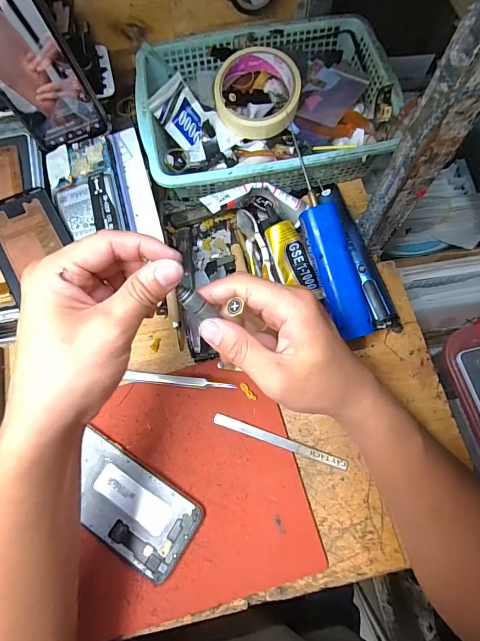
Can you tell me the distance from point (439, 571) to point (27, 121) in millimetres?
529

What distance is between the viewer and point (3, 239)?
1.095 ft

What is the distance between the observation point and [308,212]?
0.349m

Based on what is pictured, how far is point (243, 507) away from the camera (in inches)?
12.94

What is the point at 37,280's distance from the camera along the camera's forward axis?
0.199m

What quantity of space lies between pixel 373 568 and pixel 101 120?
19.53 inches

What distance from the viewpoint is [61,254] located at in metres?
0.209

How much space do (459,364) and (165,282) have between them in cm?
33.1

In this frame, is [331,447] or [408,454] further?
[331,447]

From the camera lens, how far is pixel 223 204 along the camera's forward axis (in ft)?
1.187

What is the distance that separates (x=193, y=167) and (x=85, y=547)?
38.5cm

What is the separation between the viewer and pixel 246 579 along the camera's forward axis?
12.32 inches

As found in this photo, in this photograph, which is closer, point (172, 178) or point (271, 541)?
point (271, 541)

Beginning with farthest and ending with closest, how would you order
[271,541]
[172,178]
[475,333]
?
[475,333] → [172,178] → [271,541]

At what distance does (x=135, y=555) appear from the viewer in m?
0.316

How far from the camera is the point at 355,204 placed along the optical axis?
0.423 metres

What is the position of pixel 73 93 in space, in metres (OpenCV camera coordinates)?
(-0.157, -0.215, 0.344)

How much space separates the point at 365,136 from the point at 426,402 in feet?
0.928

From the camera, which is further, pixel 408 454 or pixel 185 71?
pixel 185 71

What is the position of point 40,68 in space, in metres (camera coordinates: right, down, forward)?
(-0.174, -0.219, 0.318)

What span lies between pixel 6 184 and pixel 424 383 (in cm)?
46.2

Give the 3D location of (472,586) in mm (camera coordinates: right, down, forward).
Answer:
(164, 188, 258)

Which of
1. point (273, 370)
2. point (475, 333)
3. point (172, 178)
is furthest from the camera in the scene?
point (475, 333)
